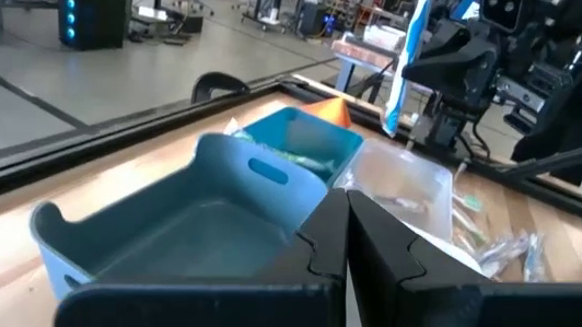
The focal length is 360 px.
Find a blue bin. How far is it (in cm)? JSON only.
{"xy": [206, 224], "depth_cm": 35.4}
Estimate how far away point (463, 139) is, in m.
0.725
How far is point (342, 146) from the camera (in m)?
0.523
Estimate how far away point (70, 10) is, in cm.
284.9
